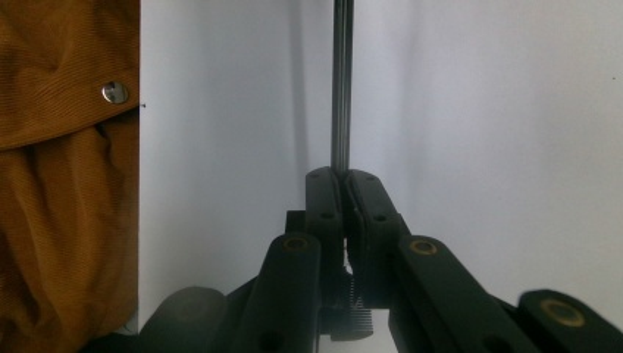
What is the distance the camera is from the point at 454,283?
57 millimetres

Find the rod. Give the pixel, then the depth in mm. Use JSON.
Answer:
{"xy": [341, 81], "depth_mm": 96}

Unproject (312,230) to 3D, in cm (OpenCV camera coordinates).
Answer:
(0.0, 1.3, 7.5)

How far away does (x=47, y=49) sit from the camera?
197 mm

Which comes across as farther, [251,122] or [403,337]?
[251,122]

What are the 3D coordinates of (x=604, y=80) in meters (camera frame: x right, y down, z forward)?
(0.143, -0.046, 0.154)

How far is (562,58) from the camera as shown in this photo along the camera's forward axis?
0.509 ft

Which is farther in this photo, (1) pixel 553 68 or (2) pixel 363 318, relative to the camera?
(1) pixel 553 68

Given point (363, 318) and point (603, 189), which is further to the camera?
point (603, 189)

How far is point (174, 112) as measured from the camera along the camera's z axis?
16.1 centimetres

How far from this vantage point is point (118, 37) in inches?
8.18

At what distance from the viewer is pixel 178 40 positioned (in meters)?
0.16

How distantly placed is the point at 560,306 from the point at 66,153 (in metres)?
0.24

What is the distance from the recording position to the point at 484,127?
0.512 feet

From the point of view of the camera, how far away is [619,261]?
6.01 inches

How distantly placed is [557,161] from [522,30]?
0.07 m

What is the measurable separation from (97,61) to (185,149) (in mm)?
98

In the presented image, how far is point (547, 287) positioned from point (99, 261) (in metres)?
0.25
